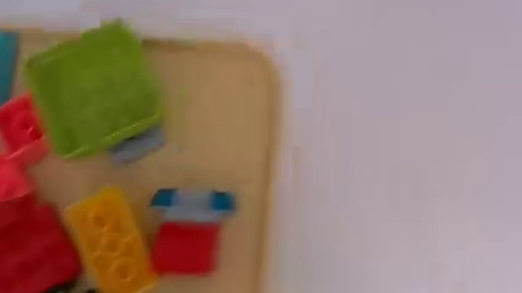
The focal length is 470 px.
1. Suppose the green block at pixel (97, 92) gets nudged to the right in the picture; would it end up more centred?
yes
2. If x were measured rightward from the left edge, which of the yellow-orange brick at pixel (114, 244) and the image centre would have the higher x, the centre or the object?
the centre
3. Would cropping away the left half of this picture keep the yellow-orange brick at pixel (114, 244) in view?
no
